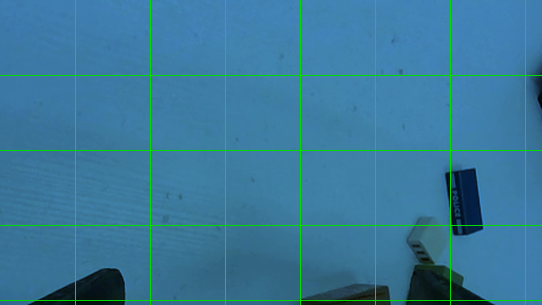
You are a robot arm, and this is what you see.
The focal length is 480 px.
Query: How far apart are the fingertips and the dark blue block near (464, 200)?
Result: Around 13.4 inches
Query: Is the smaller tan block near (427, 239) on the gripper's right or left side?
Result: Right
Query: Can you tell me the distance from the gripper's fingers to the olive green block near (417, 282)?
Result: Around 1.9 inches
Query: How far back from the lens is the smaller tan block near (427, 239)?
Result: Around 15.9 inches
